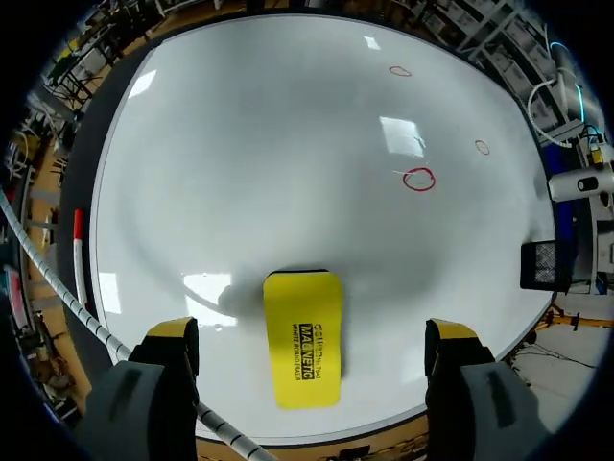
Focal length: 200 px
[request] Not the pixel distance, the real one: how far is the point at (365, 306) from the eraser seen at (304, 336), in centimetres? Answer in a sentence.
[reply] distance from the point at (365, 306) to the eraser seen at (304, 336) is roughly 5.7 centimeters
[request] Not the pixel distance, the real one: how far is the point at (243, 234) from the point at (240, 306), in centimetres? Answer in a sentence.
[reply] distance from the point at (243, 234) to the point at (240, 306) is roughly 5.5 centimeters
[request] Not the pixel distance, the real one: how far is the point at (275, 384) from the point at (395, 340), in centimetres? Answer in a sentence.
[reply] distance from the point at (275, 384) to the point at (395, 340) is roughly 10.7 centimeters
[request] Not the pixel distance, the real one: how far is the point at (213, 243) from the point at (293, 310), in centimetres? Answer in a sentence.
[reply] distance from the point at (213, 243) to the point at (293, 310) is roughly 7.8 centimeters
